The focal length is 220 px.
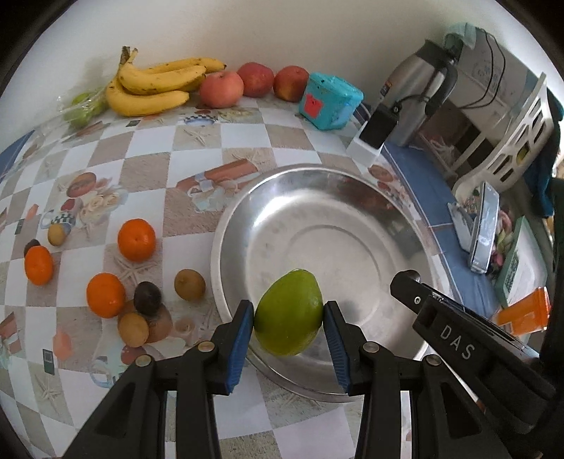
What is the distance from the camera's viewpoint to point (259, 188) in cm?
19.6

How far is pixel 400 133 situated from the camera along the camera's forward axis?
380mm

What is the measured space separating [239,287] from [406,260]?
19.4cm

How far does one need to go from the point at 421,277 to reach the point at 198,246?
24.1 centimetres

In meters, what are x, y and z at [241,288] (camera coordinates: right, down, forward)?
(-0.036, 0.032, 0.173)

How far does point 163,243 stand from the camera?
0.18 metres

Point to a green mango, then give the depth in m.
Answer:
[289, 313], 0.107 m

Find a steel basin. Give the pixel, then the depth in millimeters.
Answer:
[353, 226], 244 millimeters

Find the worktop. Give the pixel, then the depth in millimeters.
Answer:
(243, 141), 263 millimeters

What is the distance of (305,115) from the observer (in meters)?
0.33

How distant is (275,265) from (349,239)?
0.09m

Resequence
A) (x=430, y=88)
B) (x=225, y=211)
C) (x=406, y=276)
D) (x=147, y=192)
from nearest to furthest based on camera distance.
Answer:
(x=406, y=276) → (x=225, y=211) → (x=147, y=192) → (x=430, y=88)

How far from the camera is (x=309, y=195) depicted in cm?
23.8

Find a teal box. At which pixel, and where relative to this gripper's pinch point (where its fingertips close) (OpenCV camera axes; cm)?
[330,102], offset (7.0, -26.3, 14.8)

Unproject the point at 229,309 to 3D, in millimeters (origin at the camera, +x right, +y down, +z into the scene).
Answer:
(-38, 42, 140)

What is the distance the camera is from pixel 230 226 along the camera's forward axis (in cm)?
17.3

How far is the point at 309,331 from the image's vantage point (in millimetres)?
110

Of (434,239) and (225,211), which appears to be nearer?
(225,211)

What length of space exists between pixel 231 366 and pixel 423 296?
0.399 ft

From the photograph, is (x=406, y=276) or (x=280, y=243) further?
(x=280, y=243)

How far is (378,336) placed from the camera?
191 mm
